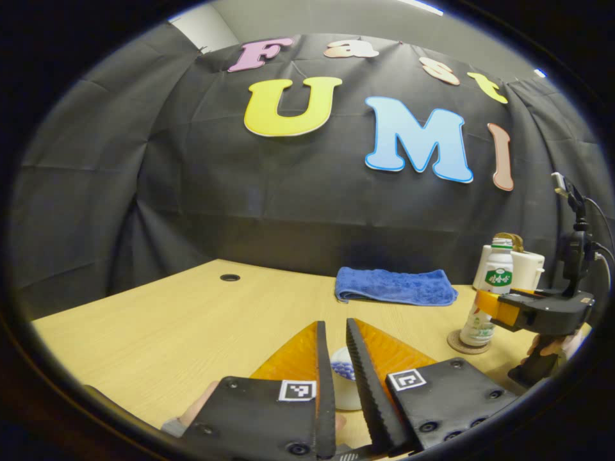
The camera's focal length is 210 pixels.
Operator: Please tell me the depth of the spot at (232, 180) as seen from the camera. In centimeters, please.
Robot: 63.6
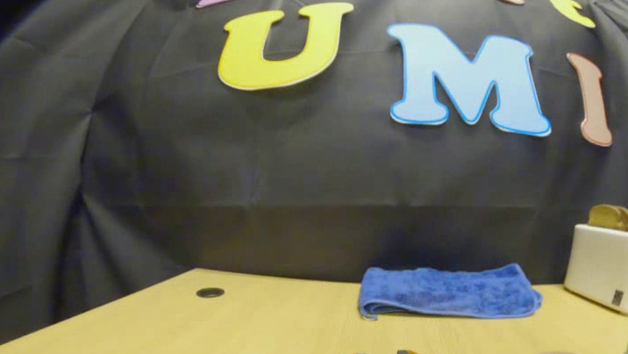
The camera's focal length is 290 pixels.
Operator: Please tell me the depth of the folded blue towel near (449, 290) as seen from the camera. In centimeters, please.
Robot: 41.3
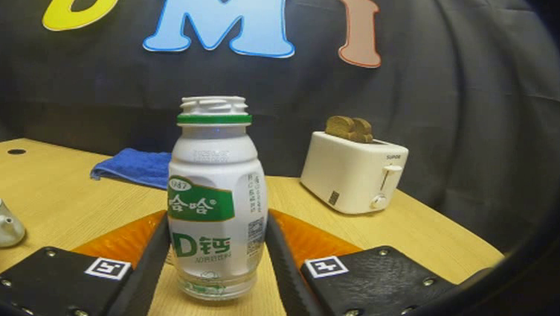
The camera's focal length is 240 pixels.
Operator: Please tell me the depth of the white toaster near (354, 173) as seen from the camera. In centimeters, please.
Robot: 39.4
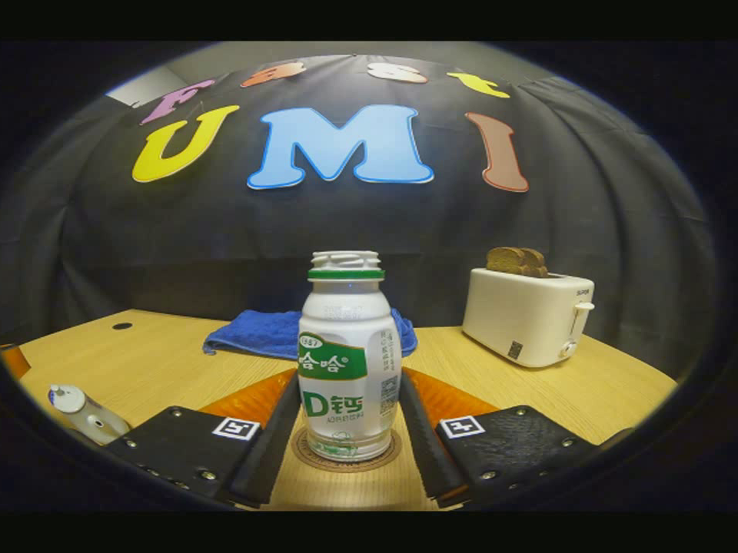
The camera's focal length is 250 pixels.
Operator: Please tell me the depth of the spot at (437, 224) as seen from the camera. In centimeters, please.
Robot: 46.5
